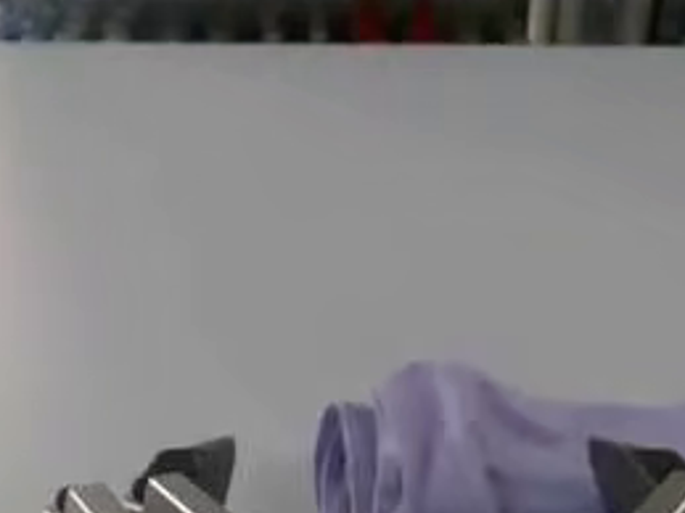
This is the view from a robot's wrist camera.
Q1. Quick one: depth of the shirt at (413, 453)? Roughly is fine.
A1. 30 cm

Q2. Along the viewing direction, how far away is the surface at (9, 255)? Roughly is fine.
A2. 41 cm

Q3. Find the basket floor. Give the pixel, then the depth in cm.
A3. basket floor not visible

Q4. Find out if the surface at (628, 17) is farther than 150 cm from the camera
Yes or no?
A4. no

